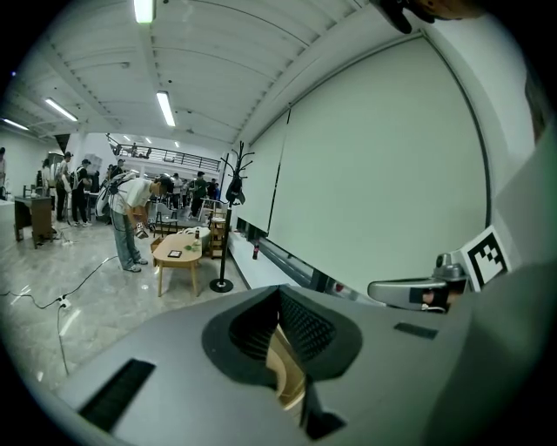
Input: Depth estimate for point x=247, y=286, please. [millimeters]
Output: About 1563 mm.
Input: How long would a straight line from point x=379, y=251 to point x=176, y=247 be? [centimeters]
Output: About 180.2 cm.
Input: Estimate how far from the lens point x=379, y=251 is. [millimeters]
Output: About 592 mm.
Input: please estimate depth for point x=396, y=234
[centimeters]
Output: About 52.7 cm.
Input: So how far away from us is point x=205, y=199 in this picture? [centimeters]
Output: About 367.5 cm.
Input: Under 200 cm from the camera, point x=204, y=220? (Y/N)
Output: N.
